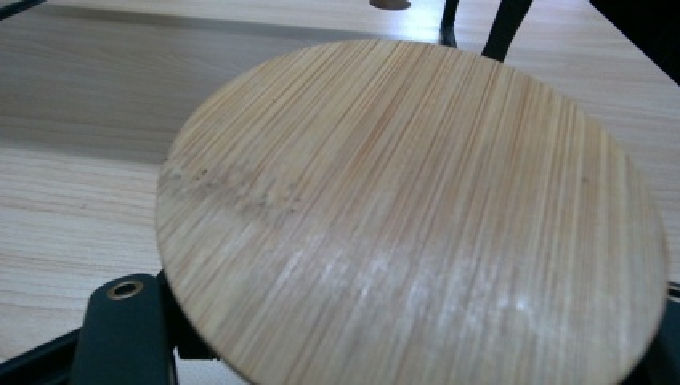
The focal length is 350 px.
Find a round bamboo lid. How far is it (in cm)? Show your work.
Pixel: (409, 217)
Edges: (156, 212), (658, 212)
Size in pixels = 658 - 156 = 502 px
Real size ≈ 9.8 cm
Distance = focal length * real size / size in pixels = 350 * 9.8 / 502 = 6.8 cm
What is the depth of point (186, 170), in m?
0.073
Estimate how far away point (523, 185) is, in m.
0.072
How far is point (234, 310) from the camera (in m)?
0.056
